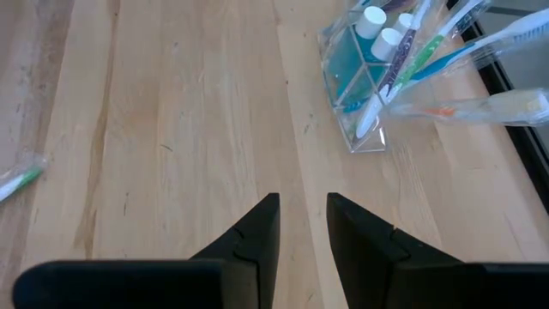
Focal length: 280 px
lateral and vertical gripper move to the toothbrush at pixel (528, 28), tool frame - 187mm to the right, 73mm up
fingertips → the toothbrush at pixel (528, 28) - 246mm
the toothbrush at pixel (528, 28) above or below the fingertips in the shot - above
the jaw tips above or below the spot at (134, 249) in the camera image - above
